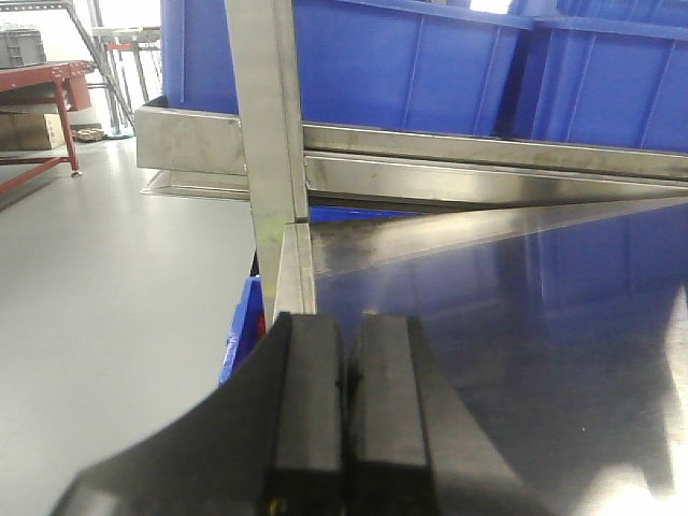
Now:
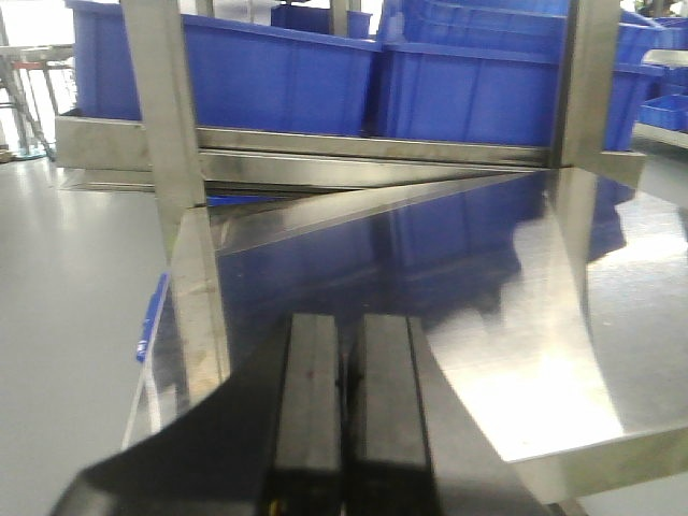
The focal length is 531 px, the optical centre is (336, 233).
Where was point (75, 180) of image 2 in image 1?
[160, 181]
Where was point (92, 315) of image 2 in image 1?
[172, 305]
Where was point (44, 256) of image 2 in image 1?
[128, 239]
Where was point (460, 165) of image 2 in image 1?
[632, 179]
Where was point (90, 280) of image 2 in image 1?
[171, 267]
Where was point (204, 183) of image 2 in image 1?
[308, 193]
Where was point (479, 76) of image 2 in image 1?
[667, 63]
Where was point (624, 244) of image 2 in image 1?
out of view
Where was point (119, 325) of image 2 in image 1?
[198, 318]
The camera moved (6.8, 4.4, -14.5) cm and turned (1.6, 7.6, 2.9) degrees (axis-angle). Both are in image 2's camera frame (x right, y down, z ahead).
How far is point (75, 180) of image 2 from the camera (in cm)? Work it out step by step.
Match in image 1: (160, 181)
Lens distortion: small
Without the rotation = (160, 181) rotated by (-1.6, -7.6, -2.9) degrees = (76, 205)
Parallax in y = 205 − 180 = 25 px
Pixels from centre = 205 − 233 = -28 px
Depth = (focal length × move down − pixels from centre × move ahead) / parallax = (531 × 4.4 − (-28) × (-14.5)) / 25 = (2336.4 − 406) / 25 = 1930.4 / 25 = 77.2 cm
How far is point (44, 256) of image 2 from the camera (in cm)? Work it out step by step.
Match in image 1: (128, 239)
Lens distortion: small
Without the rotation = (128, 239) rotated by (-1.6, -7.6, -2.9) degrees = (43, 268)
Parallax in y = 268 − 256 = 12 px
Pixels from centre = 268 − 233 = 35 px
Depth = (focal length × move down − pixels from centre × move ahead) / parallax = (531 × 4.4 − 35 × (-14.5)) / 12 = (2336.4 − (-507.5)) / 12 = 2843.9 / 12 = 237.0 cm
